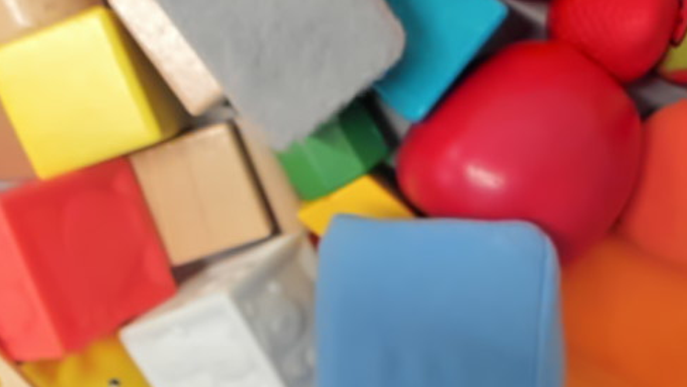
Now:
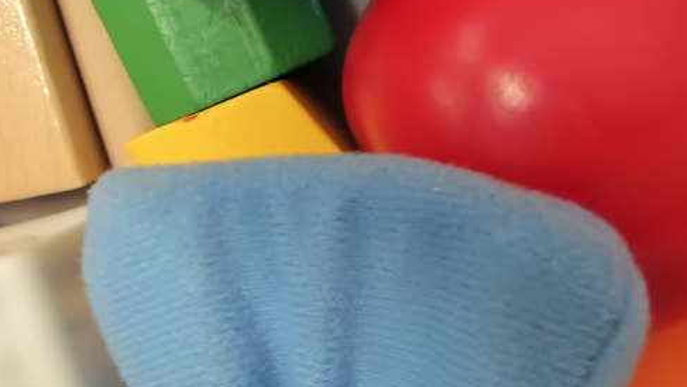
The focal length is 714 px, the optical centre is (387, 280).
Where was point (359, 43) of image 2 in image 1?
[404, 156]
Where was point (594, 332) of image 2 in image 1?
[511, 270]
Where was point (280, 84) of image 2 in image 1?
[366, 176]
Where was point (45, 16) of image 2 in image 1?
[243, 154]
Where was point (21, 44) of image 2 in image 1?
[235, 170]
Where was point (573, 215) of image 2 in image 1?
[498, 228]
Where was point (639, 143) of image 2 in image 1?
[530, 192]
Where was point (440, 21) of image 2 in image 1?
[440, 149]
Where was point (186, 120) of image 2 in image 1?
[325, 199]
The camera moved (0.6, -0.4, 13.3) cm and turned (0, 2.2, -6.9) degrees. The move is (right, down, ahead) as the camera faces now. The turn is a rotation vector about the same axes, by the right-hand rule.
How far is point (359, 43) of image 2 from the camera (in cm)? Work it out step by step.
Same point in image 1: (404, 156)
Lens distortion: small
Corrected for the turn = (404, 156) rotated by (0, -2.2, 6.9) degrees = (391, 157)
Disparity in y = 157 - 43 = 114 px
Pixels from centre = 157 - 280 = -123 px
Depth = (focal length * move down - pixels from centre * move ahead) / disparity = (714 * (-0.4) - (-123) * 13.3) / 114 = (-285.6 - (-1635.9)) / 114 = 1350.3 / 114 = 11.8 cm
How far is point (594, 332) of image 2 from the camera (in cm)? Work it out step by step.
Same point in image 1: (511, 270)
Lens distortion: small
Corrected for the turn = (511, 270) rotated by (0, -2.2, 6.9) degrees = (483, 283)
Disparity in x = 483 - 594 = -111 px
Pixels from centre = 483 - 387 = 96 px
Depth = (focal length * move right - pixels from centre * move ahead) / disparity = (714 * 0.6 - 96 * 13.3) / (-111) = (428.4 - 1276.8) / (-111) = -848.4 / (-111) = 7.6 cm
